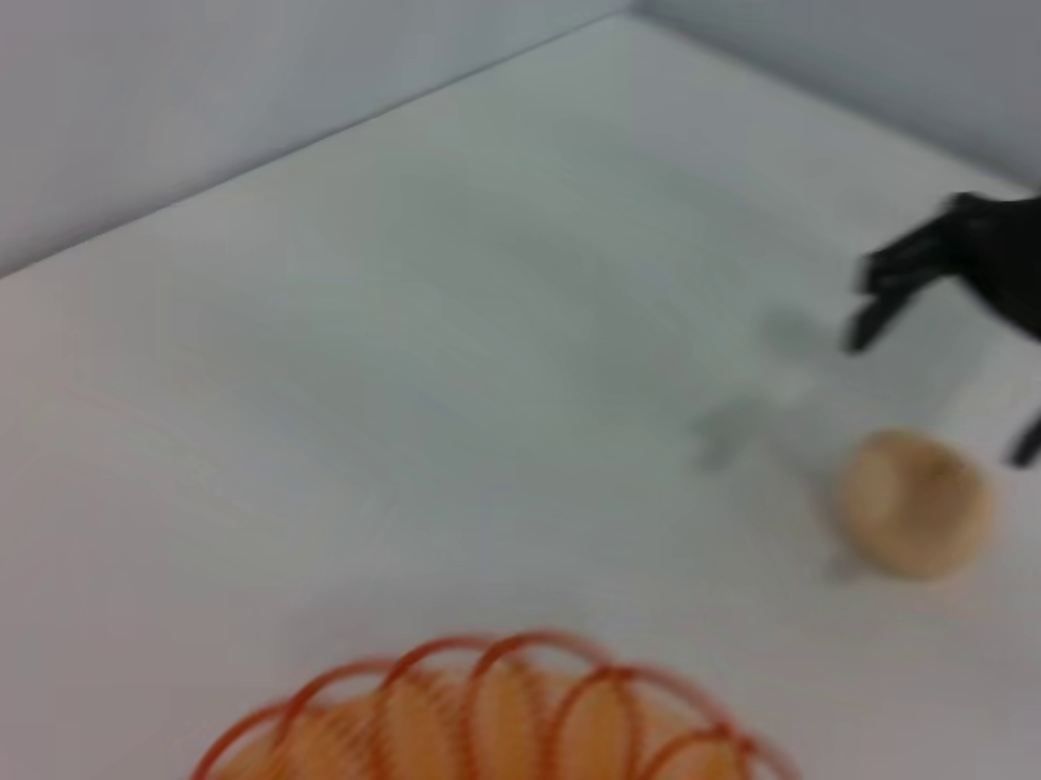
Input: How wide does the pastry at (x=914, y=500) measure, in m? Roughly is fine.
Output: 0.07 meters
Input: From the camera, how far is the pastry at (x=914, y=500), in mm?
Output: 471 millimeters
